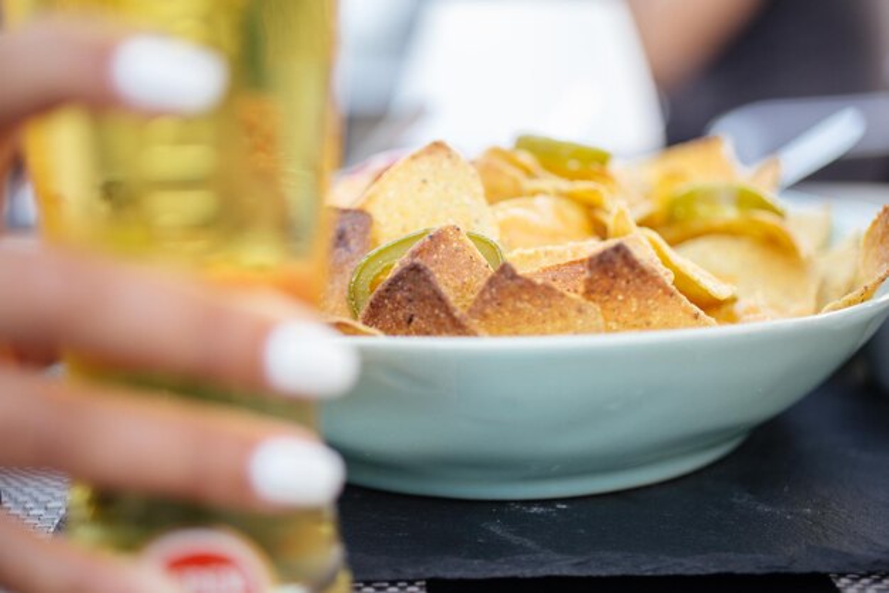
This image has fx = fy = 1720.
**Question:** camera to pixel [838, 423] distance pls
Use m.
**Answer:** 0.654 meters

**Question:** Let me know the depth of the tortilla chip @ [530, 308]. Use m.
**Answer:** 0.511 meters

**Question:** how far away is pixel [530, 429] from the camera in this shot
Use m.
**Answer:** 0.519 meters

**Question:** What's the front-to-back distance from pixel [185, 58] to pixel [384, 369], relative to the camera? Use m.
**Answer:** 0.169 meters

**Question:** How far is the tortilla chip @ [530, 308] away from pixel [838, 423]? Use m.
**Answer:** 0.195 meters

